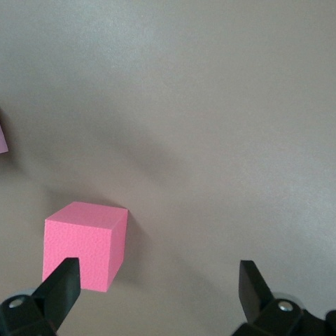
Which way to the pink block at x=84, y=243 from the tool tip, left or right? Left.
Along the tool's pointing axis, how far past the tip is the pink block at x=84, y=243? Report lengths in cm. Approx. 6.8cm.
